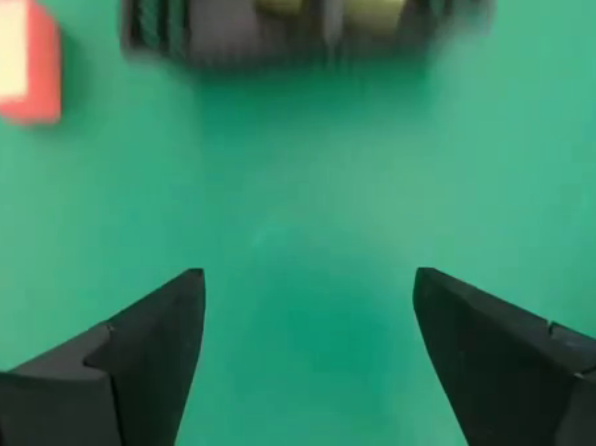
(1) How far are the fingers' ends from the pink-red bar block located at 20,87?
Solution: about 19.3 centimeters
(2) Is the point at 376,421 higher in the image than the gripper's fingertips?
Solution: no
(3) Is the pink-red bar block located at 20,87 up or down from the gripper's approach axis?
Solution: up
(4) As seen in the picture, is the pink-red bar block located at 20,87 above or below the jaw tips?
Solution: above
